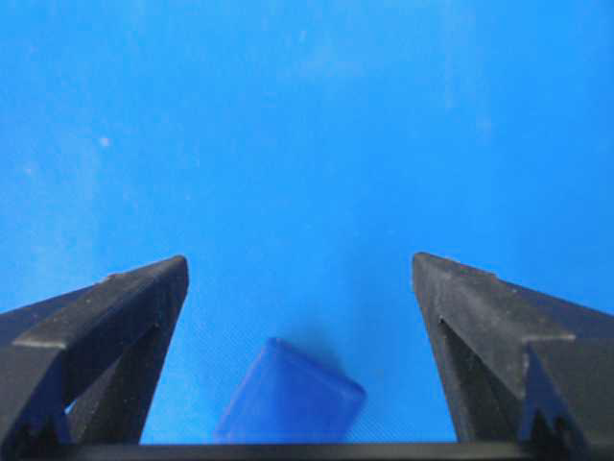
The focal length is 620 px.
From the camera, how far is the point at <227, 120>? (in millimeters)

The point at <227, 120> sits 252 millimetres from the camera.

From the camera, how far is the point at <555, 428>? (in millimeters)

The point at <555, 428> sits 85 millimetres from the camera.

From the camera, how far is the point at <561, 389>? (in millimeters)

The point at <561, 389> sits 82 millimetres from the camera.

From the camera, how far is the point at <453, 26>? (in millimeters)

The point at <453, 26> sits 260 millimetres from the camera.

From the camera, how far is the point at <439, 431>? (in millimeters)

The point at <439, 431> sits 234 millimetres from the camera.

